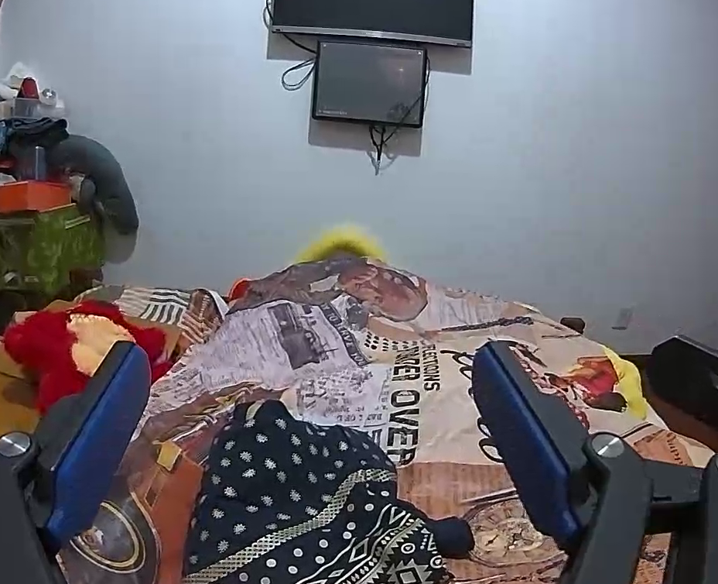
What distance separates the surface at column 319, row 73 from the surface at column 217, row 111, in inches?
16.9 in
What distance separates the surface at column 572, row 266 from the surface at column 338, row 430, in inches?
64.9 in
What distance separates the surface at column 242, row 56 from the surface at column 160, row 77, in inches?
13.7 in
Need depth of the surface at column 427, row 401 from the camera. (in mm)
669 mm
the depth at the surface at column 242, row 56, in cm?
159.4 cm
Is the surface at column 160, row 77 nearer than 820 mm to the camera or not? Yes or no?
no
